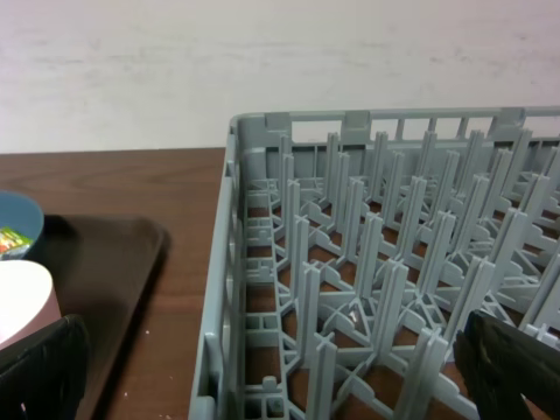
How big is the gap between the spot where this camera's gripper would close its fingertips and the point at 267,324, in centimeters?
20.6

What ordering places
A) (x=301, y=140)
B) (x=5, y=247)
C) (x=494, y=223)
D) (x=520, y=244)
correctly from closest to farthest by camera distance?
1. (x=5, y=247)
2. (x=520, y=244)
3. (x=494, y=223)
4. (x=301, y=140)

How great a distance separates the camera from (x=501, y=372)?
3.25 inches

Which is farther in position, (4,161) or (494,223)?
(4,161)

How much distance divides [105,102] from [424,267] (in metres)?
0.498

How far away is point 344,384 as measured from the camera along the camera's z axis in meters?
0.237

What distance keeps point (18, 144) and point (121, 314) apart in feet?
1.435

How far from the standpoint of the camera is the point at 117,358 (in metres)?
0.272

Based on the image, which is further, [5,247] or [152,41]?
[152,41]

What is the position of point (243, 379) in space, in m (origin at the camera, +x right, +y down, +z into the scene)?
(-0.024, 0.110, 0.245)

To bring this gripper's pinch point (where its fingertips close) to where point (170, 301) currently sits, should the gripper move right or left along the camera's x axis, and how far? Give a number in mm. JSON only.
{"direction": "left", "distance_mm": 92}

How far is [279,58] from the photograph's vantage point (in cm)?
54.0

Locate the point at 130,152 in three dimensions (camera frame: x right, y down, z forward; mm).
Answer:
(-240, -93, 597)

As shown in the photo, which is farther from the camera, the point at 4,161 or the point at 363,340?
the point at 4,161

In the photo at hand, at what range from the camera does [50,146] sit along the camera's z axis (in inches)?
23.15

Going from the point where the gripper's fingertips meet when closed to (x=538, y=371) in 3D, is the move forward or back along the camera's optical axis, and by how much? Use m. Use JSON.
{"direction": "back", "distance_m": 0.022}

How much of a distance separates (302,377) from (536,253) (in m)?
0.267

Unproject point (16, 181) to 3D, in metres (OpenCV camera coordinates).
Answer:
(-0.368, -0.040, 0.512)

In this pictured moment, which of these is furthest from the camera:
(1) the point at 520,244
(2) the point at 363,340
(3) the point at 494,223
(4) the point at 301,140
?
(4) the point at 301,140

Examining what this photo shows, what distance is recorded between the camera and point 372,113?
17.43 inches

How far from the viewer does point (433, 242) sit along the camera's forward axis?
11.40 inches

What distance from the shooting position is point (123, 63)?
0.529 meters

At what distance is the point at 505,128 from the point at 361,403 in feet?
1.223

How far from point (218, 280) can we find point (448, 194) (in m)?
0.280

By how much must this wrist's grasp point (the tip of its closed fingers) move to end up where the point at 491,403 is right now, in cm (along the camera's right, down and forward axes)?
(5.1, 0.9, -0.9)

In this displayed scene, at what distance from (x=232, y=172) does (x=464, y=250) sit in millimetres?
227

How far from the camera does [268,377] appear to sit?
0.238 metres
